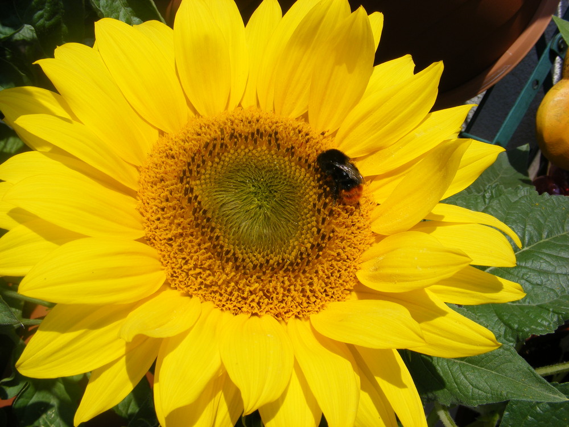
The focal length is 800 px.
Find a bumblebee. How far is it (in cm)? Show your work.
Position in the image: (341, 176)
Edges: (326, 150), (357, 202)
Apparent span = √((357 − 326)² + (202 − 150)²) = 61 px
True span ≈ 2.0 cm
Distance = focal length × true span / apparent span = 800 × 2.0 / 61 = 26.2 cm
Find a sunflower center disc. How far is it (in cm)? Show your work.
Position in the image: (251, 216)
Edges: (154, 148), (352, 286)
Apparent span = √((352 − 154)² + (286 − 148)²) = 241 px
True span ≈ 8.0 cm
Distance = focal length × true span / apparent span = 800 × 8.0 / 241 = 26.6 cm
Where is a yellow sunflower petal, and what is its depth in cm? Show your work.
Position in the image: (95, 272)
Edges: (21, 280), (161, 267)
Apparent span = √((161 − 21)² + (280 − 267)²) = 141 px
True span ≈ 3.9 cm
Distance = focal length × true span / apparent span = 800 × 3.9 / 141 = 22.1 cm
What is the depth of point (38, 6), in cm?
27.7
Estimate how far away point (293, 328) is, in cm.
25.0
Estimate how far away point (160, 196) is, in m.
0.262
